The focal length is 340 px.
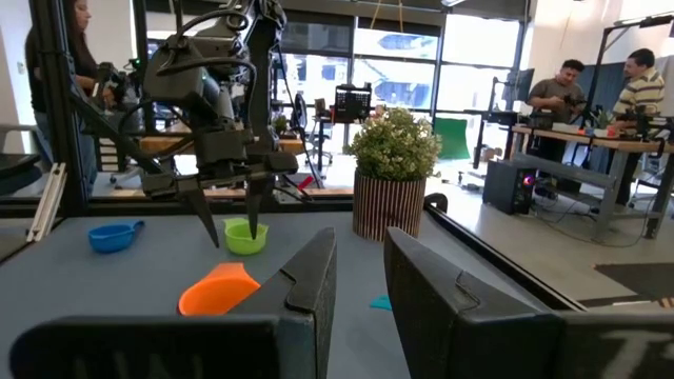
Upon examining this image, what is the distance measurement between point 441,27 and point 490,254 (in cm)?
411.4

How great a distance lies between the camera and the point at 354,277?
18.46 inches

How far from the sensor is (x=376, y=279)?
467mm

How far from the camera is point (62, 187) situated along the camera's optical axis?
0.611m

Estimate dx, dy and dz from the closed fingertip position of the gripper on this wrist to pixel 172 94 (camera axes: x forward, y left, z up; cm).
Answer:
(24.4, 17.9, 11.5)

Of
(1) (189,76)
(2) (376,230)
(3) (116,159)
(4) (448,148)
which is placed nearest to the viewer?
(1) (189,76)

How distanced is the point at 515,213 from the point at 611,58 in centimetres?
179.1

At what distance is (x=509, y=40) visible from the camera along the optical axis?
4.146m

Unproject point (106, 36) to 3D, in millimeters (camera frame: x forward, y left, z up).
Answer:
(3206, 2147, 1424)

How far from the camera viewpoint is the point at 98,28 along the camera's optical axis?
3.185m

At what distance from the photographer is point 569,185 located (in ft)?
10.582

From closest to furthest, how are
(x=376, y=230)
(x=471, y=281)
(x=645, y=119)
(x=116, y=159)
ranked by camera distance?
(x=471, y=281) → (x=376, y=230) → (x=116, y=159) → (x=645, y=119)

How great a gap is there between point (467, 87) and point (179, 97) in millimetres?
4399

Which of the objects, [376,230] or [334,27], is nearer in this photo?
[376,230]

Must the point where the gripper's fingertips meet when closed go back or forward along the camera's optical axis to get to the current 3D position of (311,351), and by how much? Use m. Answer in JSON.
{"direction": "back", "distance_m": 0.054}

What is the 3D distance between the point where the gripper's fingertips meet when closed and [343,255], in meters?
0.430

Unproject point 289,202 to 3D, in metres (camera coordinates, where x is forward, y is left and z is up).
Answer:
(0.716, 0.097, -0.029)

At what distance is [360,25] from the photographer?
154.74 inches

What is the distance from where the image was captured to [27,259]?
48.6 centimetres

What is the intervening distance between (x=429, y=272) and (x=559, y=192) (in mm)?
3666

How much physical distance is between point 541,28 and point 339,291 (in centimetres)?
462.6

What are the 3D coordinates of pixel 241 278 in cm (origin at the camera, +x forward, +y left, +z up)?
(33.7, 9.2, -8.8)

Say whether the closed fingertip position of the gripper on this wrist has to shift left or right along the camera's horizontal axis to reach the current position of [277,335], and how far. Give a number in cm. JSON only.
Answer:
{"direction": "left", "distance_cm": 1.6}

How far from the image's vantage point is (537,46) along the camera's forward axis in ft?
12.971

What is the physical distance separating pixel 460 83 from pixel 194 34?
427.5 centimetres

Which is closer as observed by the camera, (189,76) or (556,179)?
(189,76)

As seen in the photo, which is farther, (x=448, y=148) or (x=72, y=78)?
(x=448, y=148)
